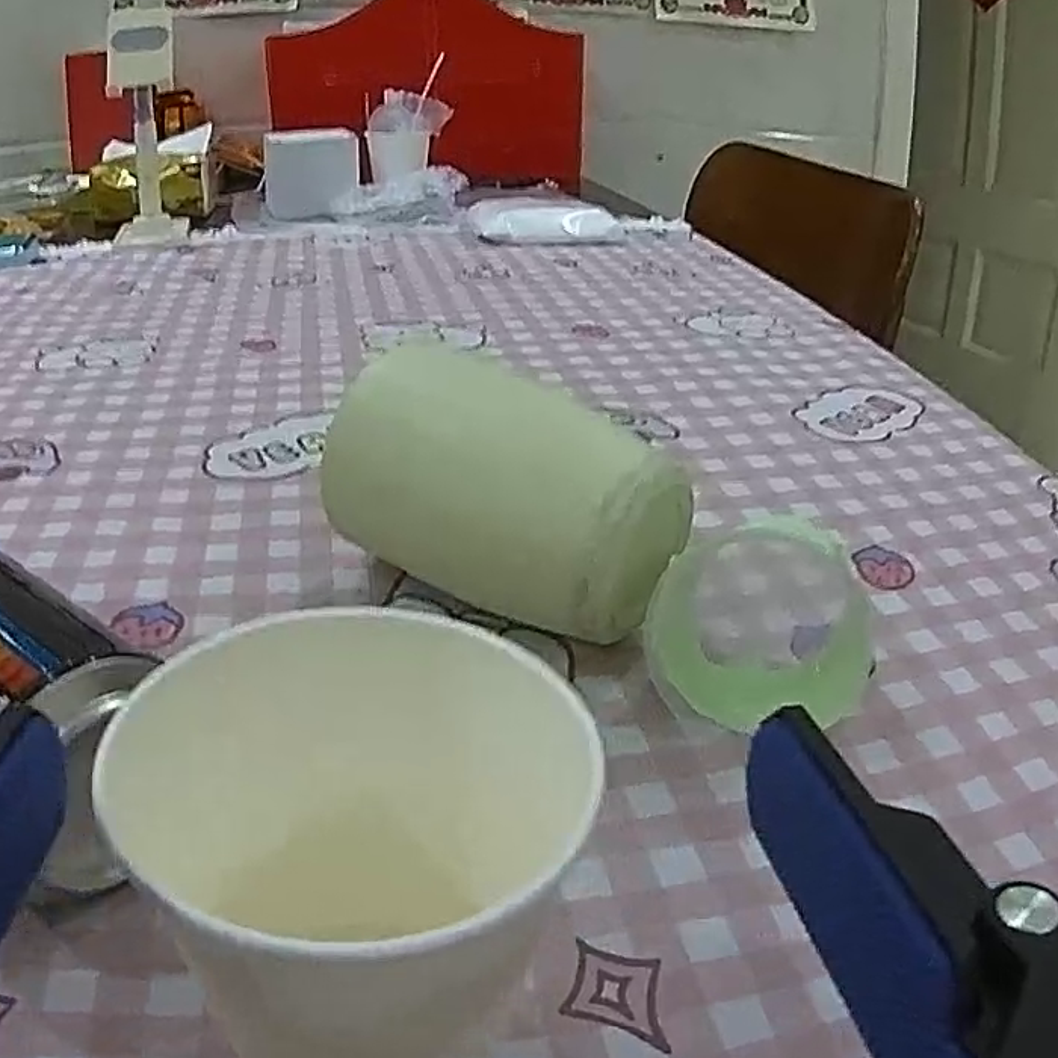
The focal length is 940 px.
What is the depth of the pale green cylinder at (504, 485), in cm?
29.6
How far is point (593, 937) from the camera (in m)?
0.192
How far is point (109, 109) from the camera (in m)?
1.147
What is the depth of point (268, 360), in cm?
54.7
